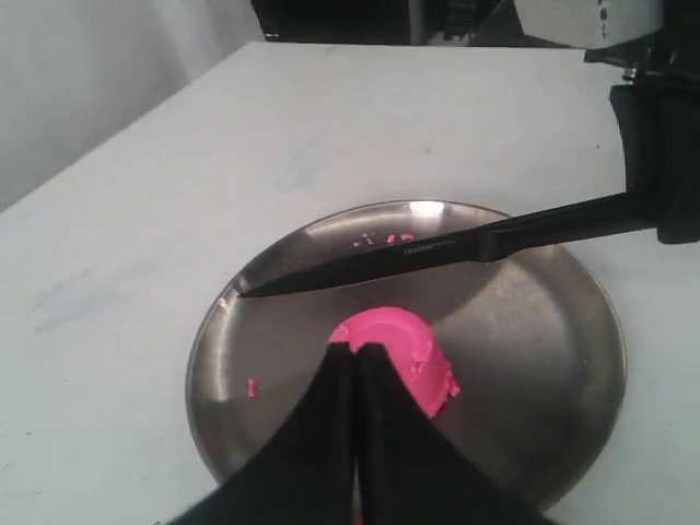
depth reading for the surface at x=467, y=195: 45.5 cm.
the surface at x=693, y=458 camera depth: 25.9 cm.
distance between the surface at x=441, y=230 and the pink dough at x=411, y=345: 13.8 cm.
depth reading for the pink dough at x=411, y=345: 30.0 cm.
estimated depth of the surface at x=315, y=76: 71.3 cm.
